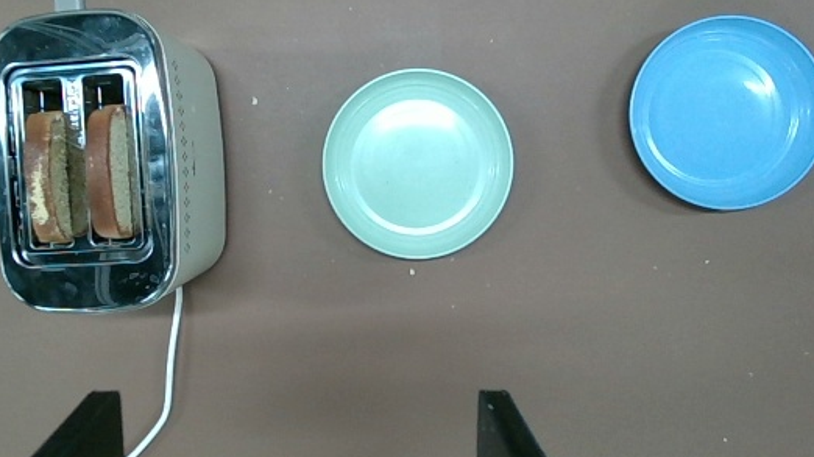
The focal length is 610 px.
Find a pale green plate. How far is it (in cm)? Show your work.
Position in the image: (417, 161)
Edge pixels: (351, 231), (484, 97)
Span in pixels = sqrt((484 - 351)**2 + (231 - 97)**2) = 189 px
Physical span ~ 19.7 cm
Depth = focal length * physical span / span in pixels = 610 * 19.7 / 189 = 63.6 cm
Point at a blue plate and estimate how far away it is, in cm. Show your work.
Position in the image: (729, 102)
Edge pixels: (729, 16), (729, 209)
Span in pixels = 209 - 16 = 193 px
Physical span ~ 19.7 cm
Depth = focal length * physical span / span in pixels = 610 * 19.7 / 193 = 62.3 cm
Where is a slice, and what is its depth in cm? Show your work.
Position in the image: (108, 128)
Edge pixels: (107, 108), (113, 238)
Span in pixels = sqrt((113 - 107)**2 + (238 - 108)**2) = 130 px
Physical span ~ 9.9 cm
Depth = focal length * physical span / span in pixels = 610 * 9.9 / 130 = 46.5 cm
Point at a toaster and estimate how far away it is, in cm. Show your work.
Position in the image: (74, 60)
Edge pixels: (97, 9), (116, 309)
Span in pixels = sqrt((116 - 97)**2 + (309 - 9)**2) = 301 px
Physical span ~ 24.6 cm
Depth = focal length * physical span / span in pixels = 610 * 24.6 / 301 = 49.9 cm
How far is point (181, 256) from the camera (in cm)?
51.0
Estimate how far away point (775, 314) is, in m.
0.633
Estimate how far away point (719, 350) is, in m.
0.638
